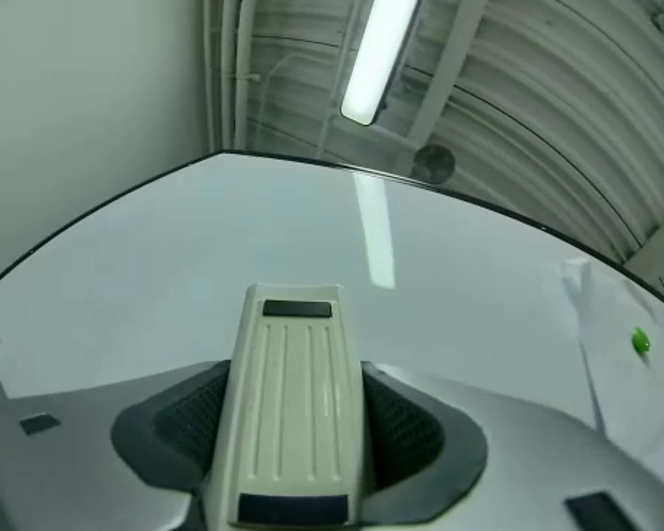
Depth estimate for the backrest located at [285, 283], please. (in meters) can't see any backrest
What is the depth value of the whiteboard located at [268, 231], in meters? 0.176
